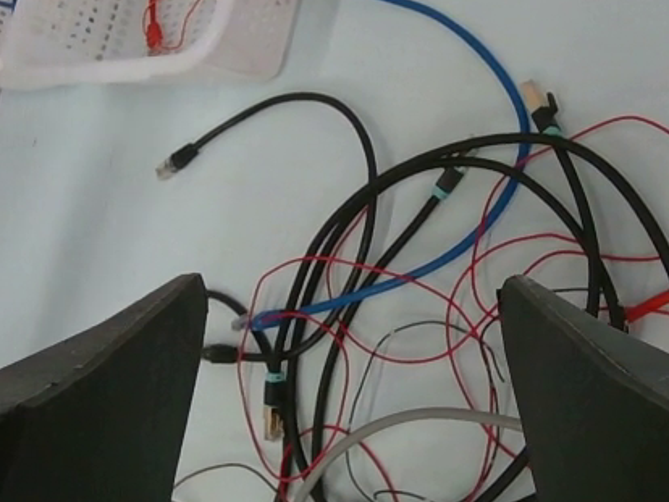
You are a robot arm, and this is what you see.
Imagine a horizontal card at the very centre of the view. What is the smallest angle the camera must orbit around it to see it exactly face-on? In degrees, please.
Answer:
35
